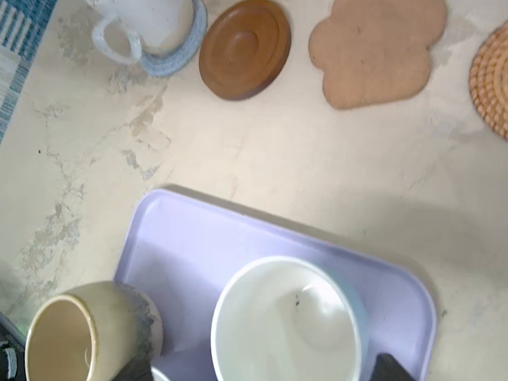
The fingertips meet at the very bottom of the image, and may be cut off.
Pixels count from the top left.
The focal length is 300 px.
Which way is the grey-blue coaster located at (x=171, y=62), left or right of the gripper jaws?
Left.
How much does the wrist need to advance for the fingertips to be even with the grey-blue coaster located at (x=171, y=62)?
35.3 centimeters.
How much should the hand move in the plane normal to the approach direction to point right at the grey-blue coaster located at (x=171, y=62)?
Left by 10.8 centimeters, up by 6.2 centimeters.
